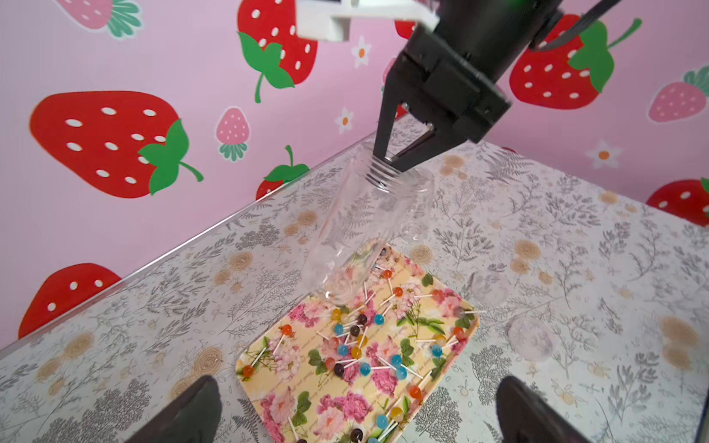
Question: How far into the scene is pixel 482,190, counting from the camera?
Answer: 58.5cm

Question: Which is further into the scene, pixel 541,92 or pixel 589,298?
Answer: Pixel 541,92

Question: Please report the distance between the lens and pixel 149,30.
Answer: 41.3cm

